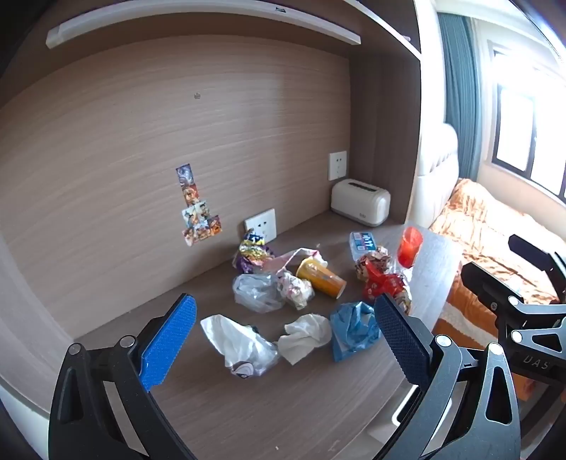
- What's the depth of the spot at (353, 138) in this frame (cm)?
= 61.1
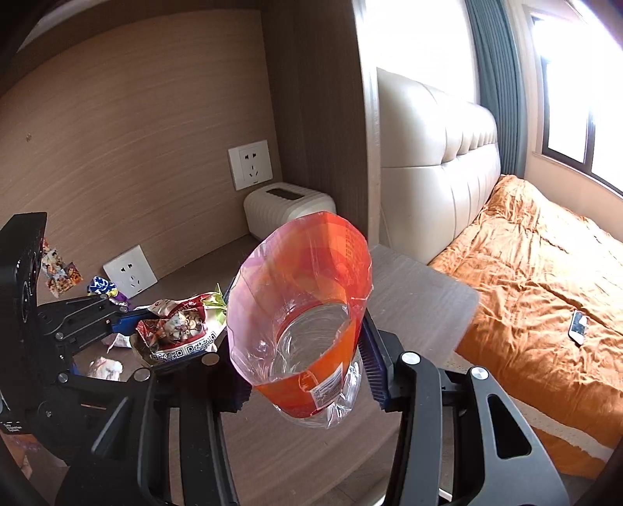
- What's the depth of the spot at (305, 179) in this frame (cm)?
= 44.1
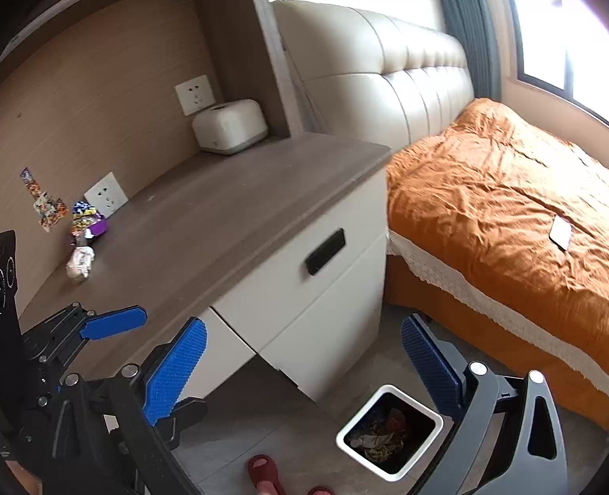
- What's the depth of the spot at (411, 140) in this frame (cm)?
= 73.0
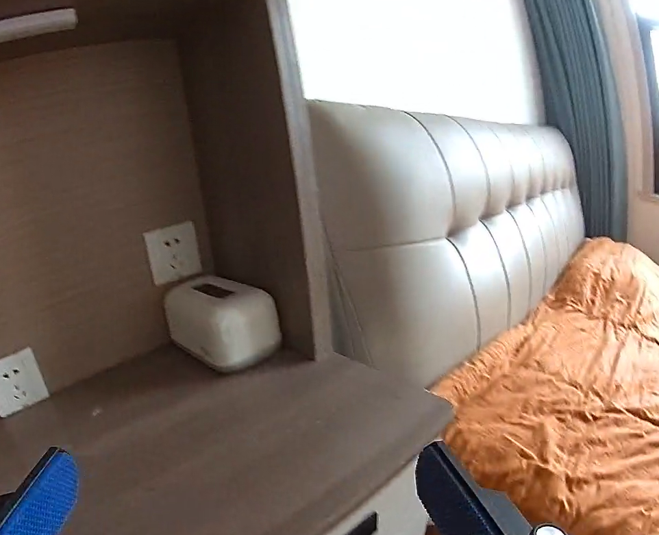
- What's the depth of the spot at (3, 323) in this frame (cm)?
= 43.9
